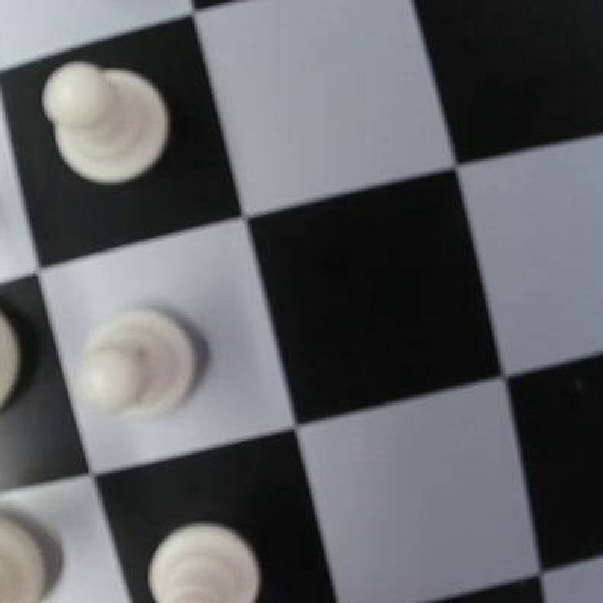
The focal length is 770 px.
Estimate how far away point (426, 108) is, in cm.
10.8
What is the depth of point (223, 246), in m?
0.11
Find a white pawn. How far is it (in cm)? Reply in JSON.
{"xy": [109, 114], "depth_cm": 9.2}
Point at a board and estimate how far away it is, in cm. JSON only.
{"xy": [435, 226], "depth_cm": 10.9}
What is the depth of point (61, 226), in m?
0.11
